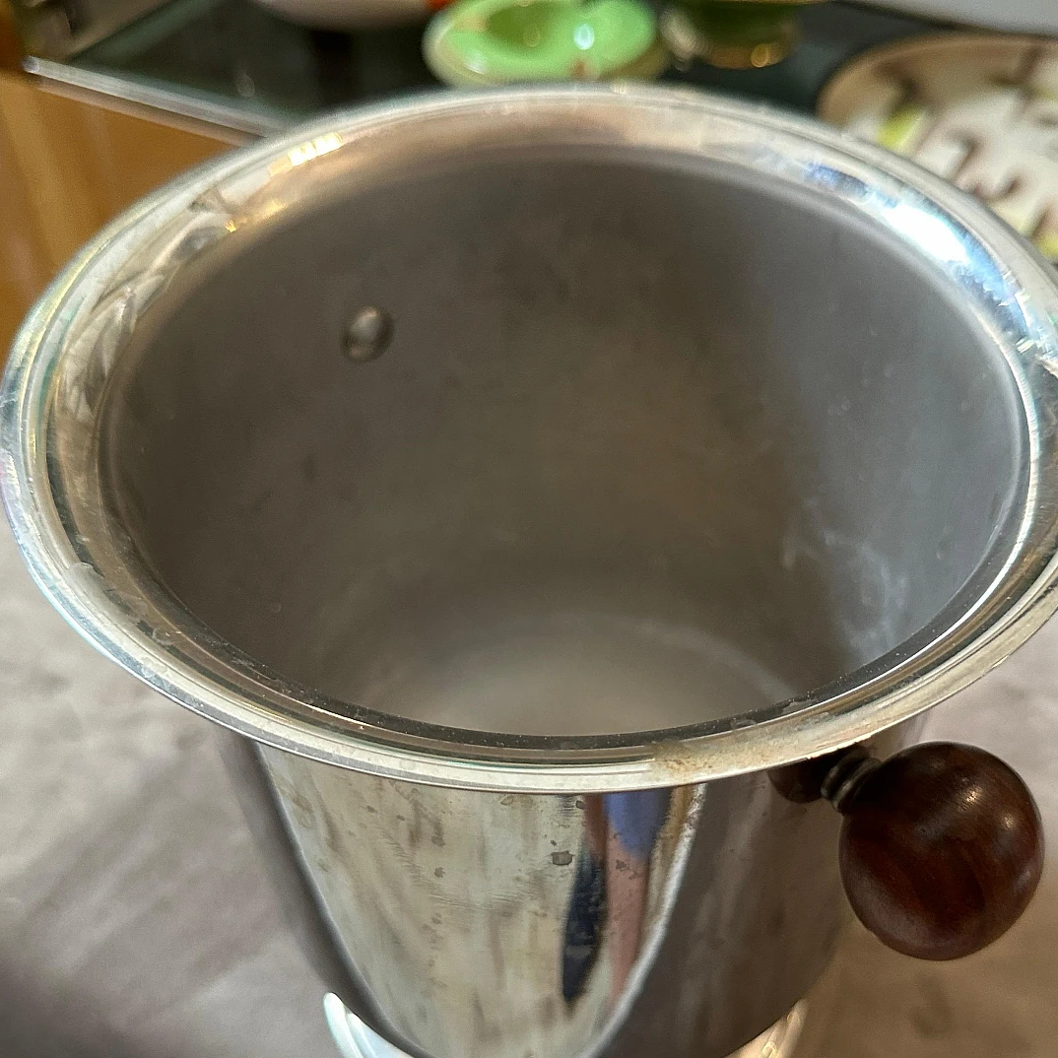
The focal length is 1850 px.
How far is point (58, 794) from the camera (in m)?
0.463
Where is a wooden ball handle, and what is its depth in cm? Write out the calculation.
Pixel: (930, 842)
Edges: (799, 764), (1023, 910)
Apparent size = √((1023 − 799)² + (910 − 764)²) = 267 px
True size ≈ 4.6 cm
Depth = focal length × true size / apparent size = 1850 × 4.6 / 267 = 31.9 cm
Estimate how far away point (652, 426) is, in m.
0.475
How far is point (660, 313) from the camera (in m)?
0.456
